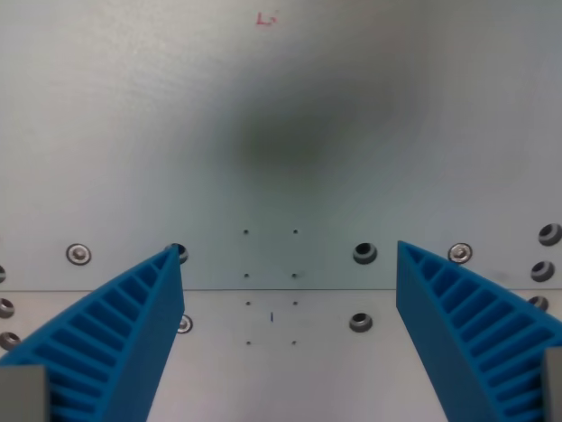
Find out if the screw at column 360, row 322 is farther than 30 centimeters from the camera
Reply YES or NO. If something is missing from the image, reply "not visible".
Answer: YES
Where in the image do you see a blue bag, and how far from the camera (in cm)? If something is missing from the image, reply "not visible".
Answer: not visible
